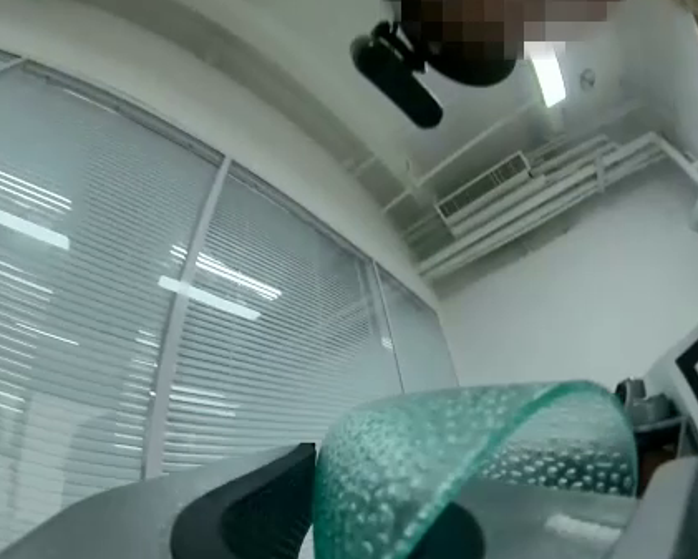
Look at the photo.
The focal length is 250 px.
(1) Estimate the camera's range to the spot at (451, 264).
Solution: About 244.4 centimetres.
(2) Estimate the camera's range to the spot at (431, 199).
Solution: About 261.1 centimetres.
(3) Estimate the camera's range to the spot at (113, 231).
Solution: About 51.2 centimetres.
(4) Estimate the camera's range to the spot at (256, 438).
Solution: About 52.2 centimetres.
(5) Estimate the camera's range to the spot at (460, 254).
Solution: About 239.9 centimetres.
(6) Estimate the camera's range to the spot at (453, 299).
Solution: About 259.1 centimetres.
